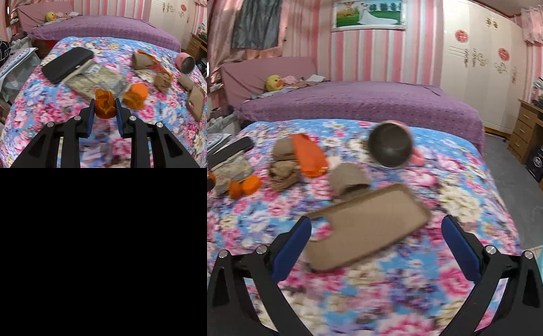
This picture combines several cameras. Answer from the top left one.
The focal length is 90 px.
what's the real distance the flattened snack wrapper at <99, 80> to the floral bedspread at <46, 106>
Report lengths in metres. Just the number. 0.121
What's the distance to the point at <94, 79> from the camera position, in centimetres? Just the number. 18.6
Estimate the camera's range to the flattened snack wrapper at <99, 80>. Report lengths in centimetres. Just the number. 18.6
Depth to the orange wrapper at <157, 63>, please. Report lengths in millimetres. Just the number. 214
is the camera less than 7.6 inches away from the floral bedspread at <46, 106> yes
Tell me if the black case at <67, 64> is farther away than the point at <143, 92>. yes
